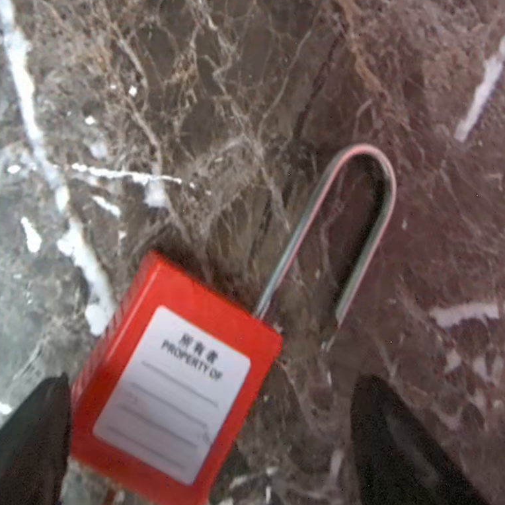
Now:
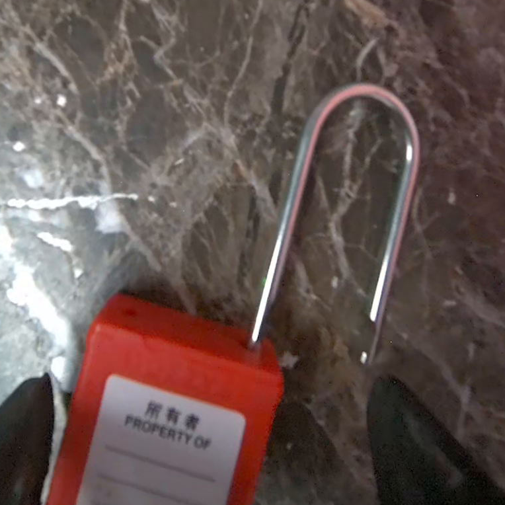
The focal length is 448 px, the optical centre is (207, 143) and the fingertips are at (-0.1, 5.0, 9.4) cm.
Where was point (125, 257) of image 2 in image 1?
[163, 228]
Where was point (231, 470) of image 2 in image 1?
[231, 400]
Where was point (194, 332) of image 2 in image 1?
[221, 293]
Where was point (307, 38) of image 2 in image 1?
[326, 87]
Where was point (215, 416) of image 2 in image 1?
[229, 356]
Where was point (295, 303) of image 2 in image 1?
[287, 285]
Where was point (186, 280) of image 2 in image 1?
[208, 255]
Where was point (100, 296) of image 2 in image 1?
[137, 257]
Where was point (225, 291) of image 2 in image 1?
[237, 269]
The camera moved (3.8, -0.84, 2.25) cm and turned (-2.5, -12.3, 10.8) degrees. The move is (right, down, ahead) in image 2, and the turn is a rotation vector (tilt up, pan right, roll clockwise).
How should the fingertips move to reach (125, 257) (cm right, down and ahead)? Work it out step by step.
Match in image 1: (163, 228)
Lens distortion: small
Without the rotation = (163, 228) rotated by (2.5, 12.3, -10.8) degrees = (274, 206)
Disparity in x = 274 − 125 = 149 px
Pixels from centre = 274 − 207 = 67 px
Depth = (focal length × move right − pixels from centre × move ahead) / disparity = (448 × 3.8 − 67 × 2.25) / 149 = (1702.4 − 150.75) / 149 = 1551.65 / 149 = 10.4 cm
Right of the camera = (x − centre x) × depth / focal length = (125 − 207) × 10.4 / 448 = -1.9 cm
Down from the camera = (y − centre y) × depth / focal length = (257 − 143) × 10.4 / 448 = 2.6 cm
From the fingertips = (right, down, depth) − fingertips = (-1.9, 2.6, 10.4) − (-0.1, 5.0, 9.4) = (-1.8, -2.4, 1.0) cm
Between the fingers? no
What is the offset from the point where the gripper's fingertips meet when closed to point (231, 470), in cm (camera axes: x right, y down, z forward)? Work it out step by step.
Match in image 1: (231, 400)
Lens distortion: small
Without the rotation = (231, 400) rotated by (2.5, 12.3, -10.8) degrees = (376, 368)
Disparity in x = 376 − 231 = 145 px
Pixels from centre = 376 − 207 = 169 px
Depth = (focal length × move right − pixels from centre × move ahead) / disparity = (448 × 3.8 − 169 × 2.25) / 145 = (1702.4 − 380.25) / 145 = 1322.15 / 145 = 9.1 cm
Right of the camera ≈ 0.5 cm
Down from the camera ≈ 6.2 cm
From the fingertips = (right, down, depth) − fingertips = (0.5, 6.2, 9.1) − (-0.1, 5.0, 9.4) = (0.6, 1.2, -0.3) cm
Between the fingers? yes
